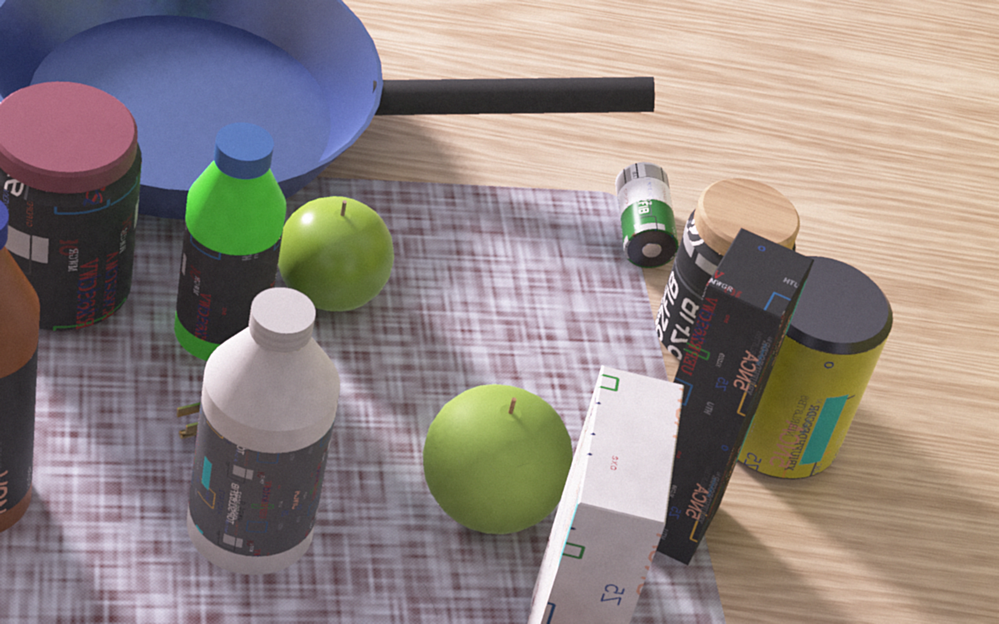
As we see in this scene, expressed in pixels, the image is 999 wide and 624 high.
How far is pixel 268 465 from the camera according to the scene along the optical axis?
1.056 meters

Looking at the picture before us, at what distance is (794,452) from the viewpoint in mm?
1207

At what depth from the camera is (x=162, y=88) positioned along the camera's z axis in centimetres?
136.4

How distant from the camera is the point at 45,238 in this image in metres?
1.153

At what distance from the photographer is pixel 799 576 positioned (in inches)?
46.45

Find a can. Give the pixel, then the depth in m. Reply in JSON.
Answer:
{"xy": [819, 373], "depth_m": 1.163}

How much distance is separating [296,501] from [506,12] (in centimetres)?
51.3

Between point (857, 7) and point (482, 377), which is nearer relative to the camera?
point (482, 377)

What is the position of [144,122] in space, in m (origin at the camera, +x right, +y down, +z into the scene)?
(-0.216, -0.116, 1.339)

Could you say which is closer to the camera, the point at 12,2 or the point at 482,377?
the point at 482,377

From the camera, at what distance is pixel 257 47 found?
1409mm

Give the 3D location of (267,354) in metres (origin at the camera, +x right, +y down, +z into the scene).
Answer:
(-0.109, 0.020, 1.031)

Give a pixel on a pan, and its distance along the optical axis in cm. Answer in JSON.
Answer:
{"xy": [255, 79], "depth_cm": 138.5}

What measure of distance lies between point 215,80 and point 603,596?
521 mm

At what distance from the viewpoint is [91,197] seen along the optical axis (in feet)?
3.749

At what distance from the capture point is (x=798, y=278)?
1.061 meters

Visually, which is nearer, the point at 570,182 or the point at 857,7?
the point at 570,182

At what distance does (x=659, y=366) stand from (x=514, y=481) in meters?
0.189

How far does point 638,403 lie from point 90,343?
353 millimetres
